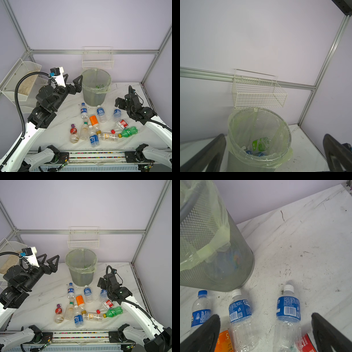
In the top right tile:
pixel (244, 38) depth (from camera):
48.2 centimetres
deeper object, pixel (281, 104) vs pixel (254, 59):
pixel (281, 104)
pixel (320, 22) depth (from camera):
59.5 centimetres
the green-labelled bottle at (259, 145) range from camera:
57.9 centimetres
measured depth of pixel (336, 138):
67.7 centimetres
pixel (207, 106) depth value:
56.5 centimetres
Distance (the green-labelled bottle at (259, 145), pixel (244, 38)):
55.3 centimetres
